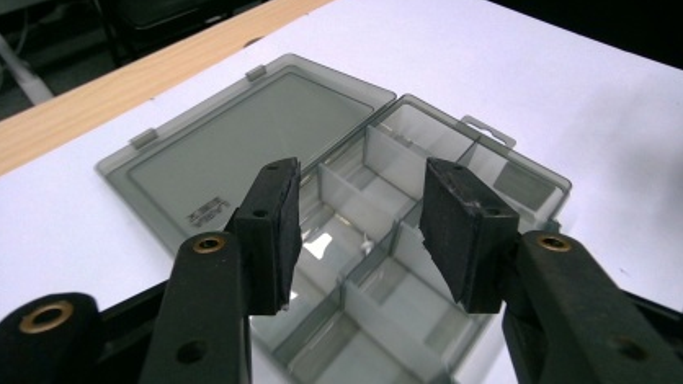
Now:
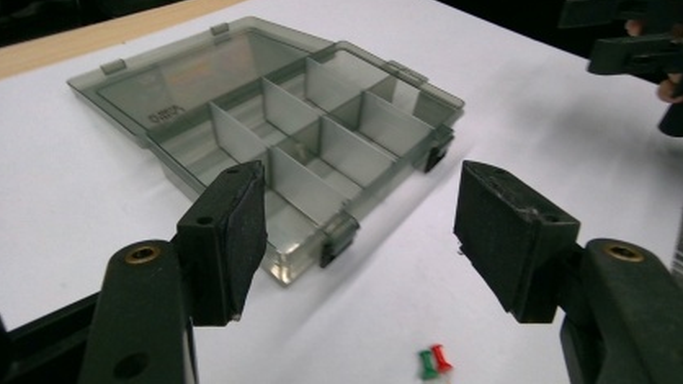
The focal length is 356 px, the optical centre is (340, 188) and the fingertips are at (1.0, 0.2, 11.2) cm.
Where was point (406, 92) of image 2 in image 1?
[488, 159]
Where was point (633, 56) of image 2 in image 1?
out of view
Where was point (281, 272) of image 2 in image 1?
out of view
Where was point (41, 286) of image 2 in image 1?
out of view
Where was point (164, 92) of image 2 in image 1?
[202, 171]
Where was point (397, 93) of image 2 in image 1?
[477, 160]
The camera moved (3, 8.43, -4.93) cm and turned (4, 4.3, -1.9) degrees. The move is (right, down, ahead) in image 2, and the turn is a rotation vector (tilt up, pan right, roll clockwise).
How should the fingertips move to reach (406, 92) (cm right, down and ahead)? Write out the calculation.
Same point in image 1: (488, 159)
Lens distortion: small
With the camera's turn undone = (488, 159) rotated by (-4, -4.3, 1.9) degrees = (458, 189)
Parallax in y = 189 − 92 = 97 px
Pixels from centre = 189 − 188 = 1 px
Depth = (focal length × move down − pixels from centre × move ahead) / parallax = (356 × 8.43 − 1 × (-4.93)) / 97 = (3001.08 − (-4.93)) / 97 = 3006.01 / 97 = 31.0 cm
Right of the camera = (x − centre x) × depth / focal length = (406 − 340) × 31.0 / 356 = 5.7 cm
Down from the camera = (y − centre y) × depth / focal length = (92 − 188) × 31.0 / 356 = -8.4 cm
From the fingertips = (right, down, depth) − fingertips = (5.7, -8.4, 31.0) − (1.0, 0.2, 11.2) = (4.7, -8.6, 19.8) cm
Between the fingers? no
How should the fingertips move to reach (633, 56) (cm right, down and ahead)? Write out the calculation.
Same point in image 1: out of view, so can't triangulate
Estimated depth ≈ 23.0 cm
Right of the camera ≈ 19.2 cm
Down from the camera ≈ -8.6 cm
From the fingertips = (right, down, depth) − fingertips = (19.2, -8.6, 23.0) − (1.0, 0.2, 11.2) = (18.2, -8.8, 11.8) cm
Between the fingers? no
